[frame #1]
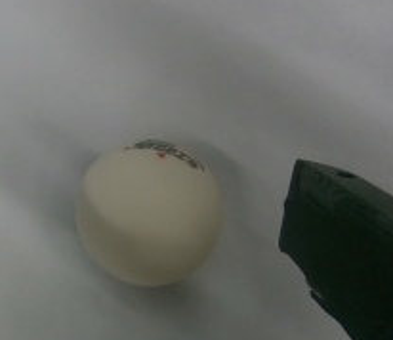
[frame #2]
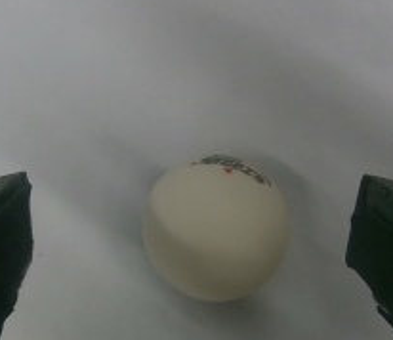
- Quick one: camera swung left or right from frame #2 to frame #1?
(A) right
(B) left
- A
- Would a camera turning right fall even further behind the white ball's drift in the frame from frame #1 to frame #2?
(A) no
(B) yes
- A
